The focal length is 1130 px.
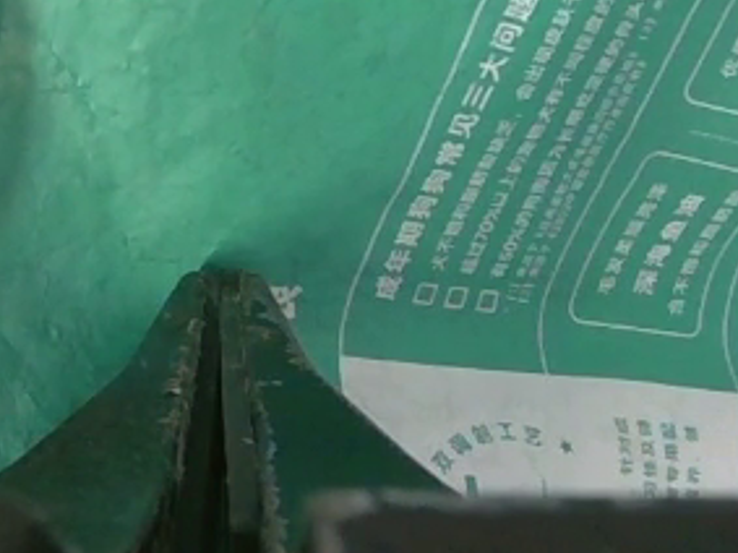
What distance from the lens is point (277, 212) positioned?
14.8cm

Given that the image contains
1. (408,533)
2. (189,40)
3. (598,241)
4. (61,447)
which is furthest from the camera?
(598,241)

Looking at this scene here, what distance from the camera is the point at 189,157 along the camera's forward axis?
13.8cm

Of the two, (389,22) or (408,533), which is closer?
(408,533)

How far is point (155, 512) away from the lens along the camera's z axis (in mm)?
74

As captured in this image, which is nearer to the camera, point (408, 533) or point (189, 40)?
point (408, 533)

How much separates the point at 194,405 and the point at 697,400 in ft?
0.382

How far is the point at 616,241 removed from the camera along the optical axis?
18.4 centimetres

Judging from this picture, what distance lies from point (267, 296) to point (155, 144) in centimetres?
2.3

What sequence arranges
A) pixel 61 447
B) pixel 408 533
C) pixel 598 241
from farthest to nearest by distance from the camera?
1. pixel 598 241
2. pixel 61 447
3. pixel 408 533

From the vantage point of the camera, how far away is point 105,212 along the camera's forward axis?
13.7 centimetres

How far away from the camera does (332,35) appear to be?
0.140m

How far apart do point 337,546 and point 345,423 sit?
5.9 cm

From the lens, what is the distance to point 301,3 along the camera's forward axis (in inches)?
5.37

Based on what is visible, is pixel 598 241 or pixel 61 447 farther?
pixel 598 241

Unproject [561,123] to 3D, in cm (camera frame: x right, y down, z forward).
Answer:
(2.7, -2.2, 16.6)

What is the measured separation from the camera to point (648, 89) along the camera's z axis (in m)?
0.173

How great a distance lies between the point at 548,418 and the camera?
0.178 meters

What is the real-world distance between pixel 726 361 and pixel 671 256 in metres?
0.022

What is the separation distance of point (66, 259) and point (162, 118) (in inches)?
0.85

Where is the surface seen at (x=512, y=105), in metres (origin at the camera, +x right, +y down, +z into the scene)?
(0.020, -0.024, 0.160)

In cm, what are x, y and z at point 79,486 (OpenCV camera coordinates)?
(-2.0, 1.5, 7.9)

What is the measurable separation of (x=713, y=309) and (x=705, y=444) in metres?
0.022
